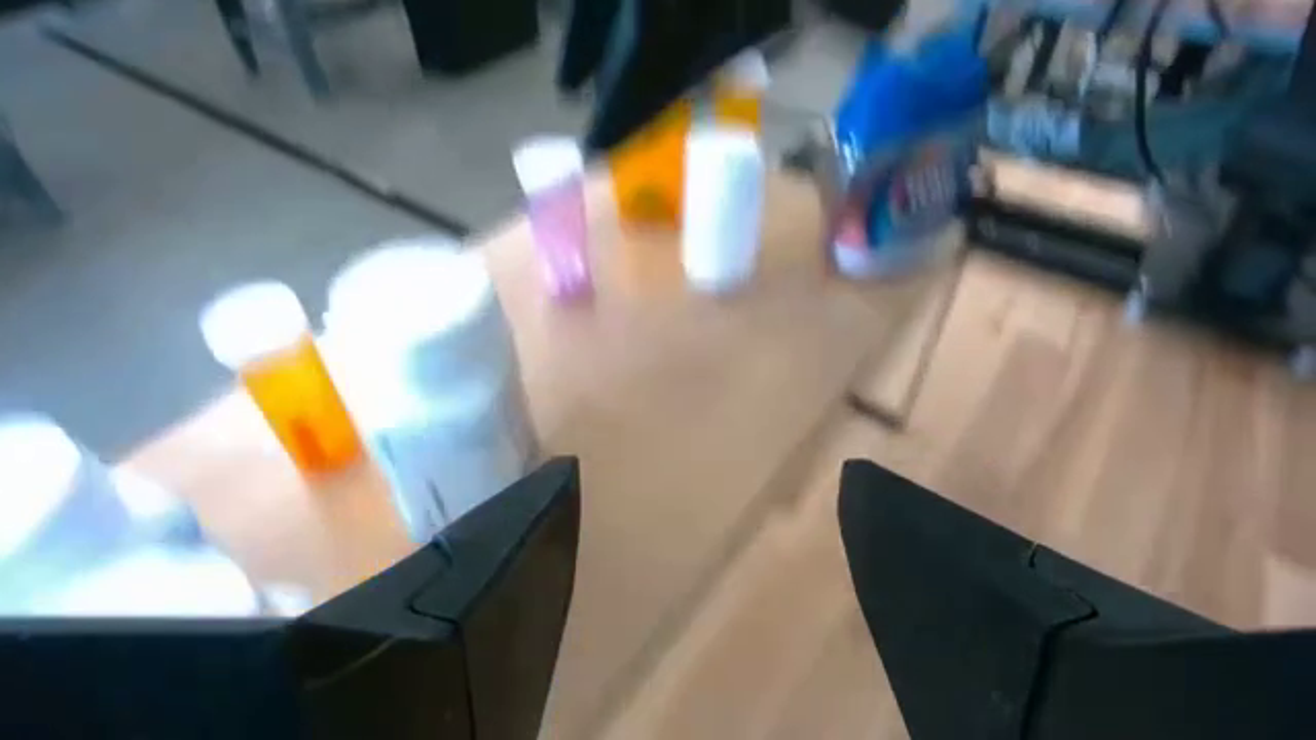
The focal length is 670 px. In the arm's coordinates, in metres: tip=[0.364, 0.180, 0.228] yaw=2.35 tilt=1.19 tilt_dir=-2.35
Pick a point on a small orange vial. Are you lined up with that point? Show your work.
Small orange vial: pixel (253, 319)
Spot straight below the gripper: (710, 718)
Error right in the image ~ -0.133 m
Error up in the image ~ 0.089 m
Image right, in the arm's axes = (cos(yaw), sin(yaw)) = (cos(2.35), sin(2.35)) = (-0.703, 0.711)
Image up, in the arm's axes = (-sin(yaw), cos(yaw)) = (-0.711, -0.703)
Move = error right * image right + error up * image up = -0.133 * (-0.703, 0.711) + 0.089 * (-0.711, -0.703) = (0.030, -0.157) m
Goal = tip + move = (0.364, 0.180) + (0.030, -0.157) = (0.394, 0.023) m
Distance to move = sqrt(0.030**2 + (-0.157)**2) = 0.160 m
Lined up (within 0.02 m)? 0.160 >= 0.02, so no
